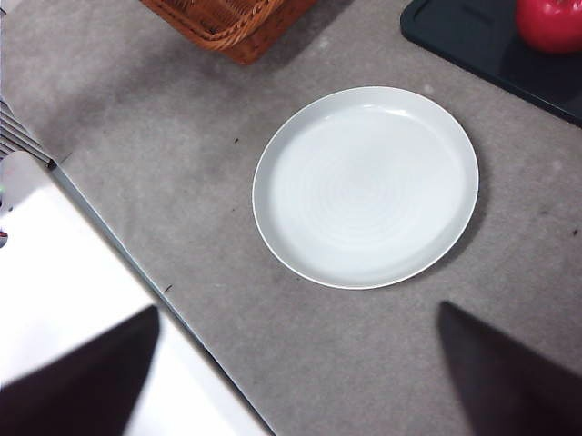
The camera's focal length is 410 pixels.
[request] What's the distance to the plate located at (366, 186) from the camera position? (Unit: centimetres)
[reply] about 35.1 centimetres
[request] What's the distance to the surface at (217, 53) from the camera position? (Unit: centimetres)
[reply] about 46.7 centimetres
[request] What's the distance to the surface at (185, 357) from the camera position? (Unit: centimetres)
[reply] about 34.3 centimetres
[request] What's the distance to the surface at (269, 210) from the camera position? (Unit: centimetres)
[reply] about 36.2 centimetres
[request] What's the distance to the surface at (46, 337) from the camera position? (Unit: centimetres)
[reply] about 38.6 centimetres
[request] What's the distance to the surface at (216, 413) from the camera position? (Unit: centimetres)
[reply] about 31.8 centimetres
